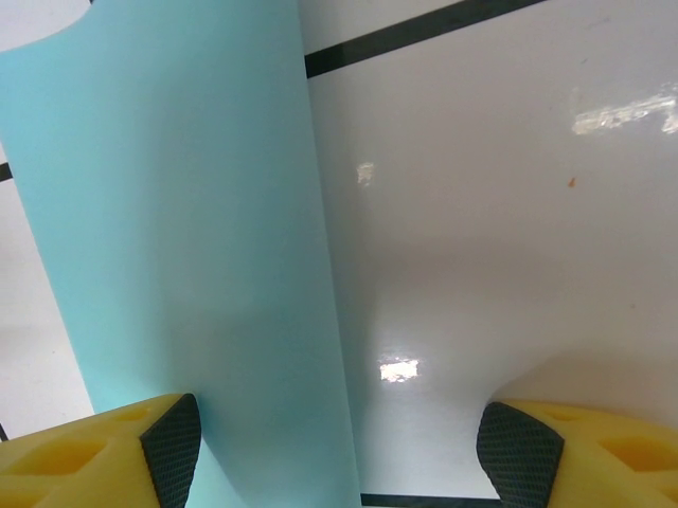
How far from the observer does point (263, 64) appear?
0.237ft

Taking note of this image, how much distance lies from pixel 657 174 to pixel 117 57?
9.6 cm

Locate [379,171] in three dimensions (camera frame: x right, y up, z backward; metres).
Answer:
(0.007, 0.015, -0.075)

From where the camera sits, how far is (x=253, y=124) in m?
0.076

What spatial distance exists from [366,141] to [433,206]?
17 millimetres

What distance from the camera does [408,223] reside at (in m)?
0.076

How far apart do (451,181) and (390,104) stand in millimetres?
17

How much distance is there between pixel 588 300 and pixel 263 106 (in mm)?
66

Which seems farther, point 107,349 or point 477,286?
point 107,349

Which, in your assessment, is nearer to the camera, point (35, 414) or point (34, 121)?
point (34, 121)

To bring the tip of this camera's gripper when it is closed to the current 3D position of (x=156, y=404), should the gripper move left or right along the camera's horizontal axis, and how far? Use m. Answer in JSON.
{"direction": "left", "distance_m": 0.038}

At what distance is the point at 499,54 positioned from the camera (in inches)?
2.53

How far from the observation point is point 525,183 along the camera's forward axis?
69mm

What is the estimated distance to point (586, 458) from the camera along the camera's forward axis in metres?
0.061

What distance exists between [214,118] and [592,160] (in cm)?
6.5

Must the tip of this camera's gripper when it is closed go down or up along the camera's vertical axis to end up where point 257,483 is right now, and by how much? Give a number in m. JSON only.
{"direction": "down", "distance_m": 0.020}

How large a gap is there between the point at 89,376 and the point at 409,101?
0.349 ft

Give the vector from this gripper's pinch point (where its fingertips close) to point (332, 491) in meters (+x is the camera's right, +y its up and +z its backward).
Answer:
(-0.004, -0.021, -0.005)

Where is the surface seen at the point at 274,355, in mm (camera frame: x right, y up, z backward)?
(-13, -20, -88)

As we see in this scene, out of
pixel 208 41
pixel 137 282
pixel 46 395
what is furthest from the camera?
pixel 46 395

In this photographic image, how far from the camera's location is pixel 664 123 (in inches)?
2.41

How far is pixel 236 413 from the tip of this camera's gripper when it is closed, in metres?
0.026

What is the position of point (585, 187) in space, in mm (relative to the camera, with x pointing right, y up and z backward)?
(40, 11, -67)

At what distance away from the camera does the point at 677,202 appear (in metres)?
0.064

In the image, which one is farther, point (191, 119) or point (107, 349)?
point (107, 349)

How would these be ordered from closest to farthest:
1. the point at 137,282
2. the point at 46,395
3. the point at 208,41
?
1. the point at 208,41
2. the point at 137,282
3. the point at 46,395

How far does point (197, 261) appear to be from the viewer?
87 mm
